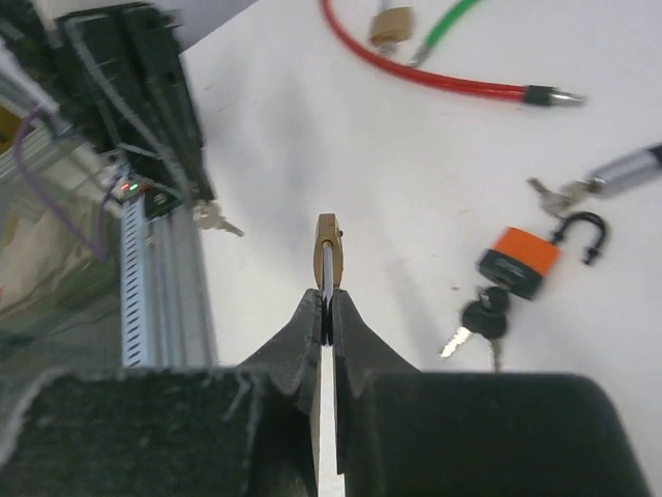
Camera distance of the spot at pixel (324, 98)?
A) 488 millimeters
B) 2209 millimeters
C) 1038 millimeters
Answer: A) 488 millimeters
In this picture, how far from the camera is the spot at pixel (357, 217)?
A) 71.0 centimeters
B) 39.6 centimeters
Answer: B) 39.6 centimeters
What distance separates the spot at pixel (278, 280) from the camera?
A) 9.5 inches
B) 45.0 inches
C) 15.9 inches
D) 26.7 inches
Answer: C) 15.9 inches
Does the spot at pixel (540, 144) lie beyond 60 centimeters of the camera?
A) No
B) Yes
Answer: A) No
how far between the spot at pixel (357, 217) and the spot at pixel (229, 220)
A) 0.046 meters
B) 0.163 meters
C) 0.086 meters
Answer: B) 0.163 meters
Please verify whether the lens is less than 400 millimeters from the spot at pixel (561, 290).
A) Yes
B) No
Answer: A) Yes
